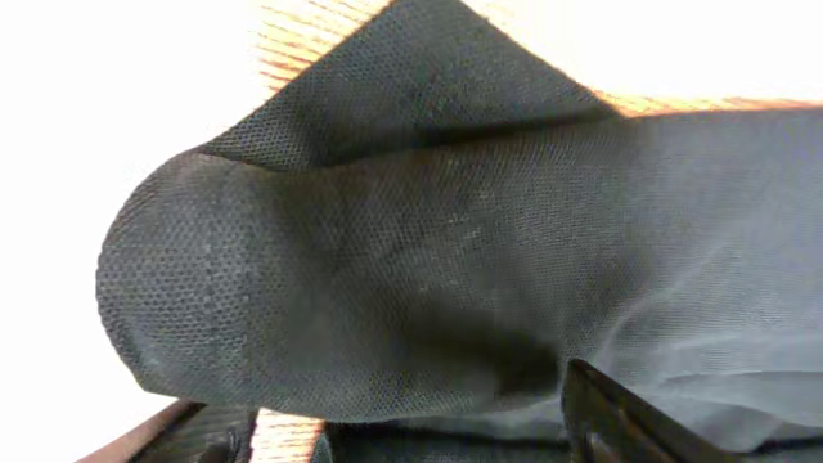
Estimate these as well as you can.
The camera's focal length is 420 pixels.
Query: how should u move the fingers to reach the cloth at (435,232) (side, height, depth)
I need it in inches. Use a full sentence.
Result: To bring the fingertips to the cloth at (435,232), the gripper must move 0.2 in right, 1.4 in up and 0.2 in forward.
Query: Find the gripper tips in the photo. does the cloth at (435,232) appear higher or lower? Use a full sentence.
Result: The cloth at (435,232) is higher in the photo.
